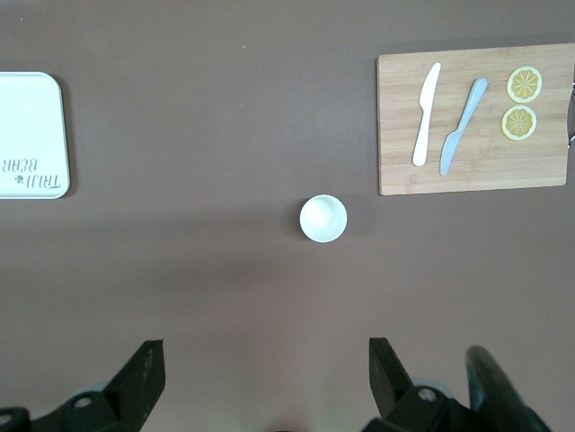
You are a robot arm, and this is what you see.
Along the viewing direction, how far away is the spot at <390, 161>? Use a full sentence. From the lens, the spot at <390, 161> is about 611 mm away.
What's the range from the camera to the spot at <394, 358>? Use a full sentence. The spot at <394, 358> sits 126 mm from the camera.
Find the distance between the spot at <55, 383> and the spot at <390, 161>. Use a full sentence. In the real scene, the spot at <55, 383> and the spot at <390, 161> are separated by 788 mm, point to point.
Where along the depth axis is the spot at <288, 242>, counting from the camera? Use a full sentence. The spot at <288, 242> is at a depth of 649 mm.
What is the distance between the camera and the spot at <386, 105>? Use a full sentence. The spot at <386, 105> sits 596 mm from the camera.
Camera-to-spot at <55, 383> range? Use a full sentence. From where the picture was taken, the spot at <55, 383> is about 697 mm away.
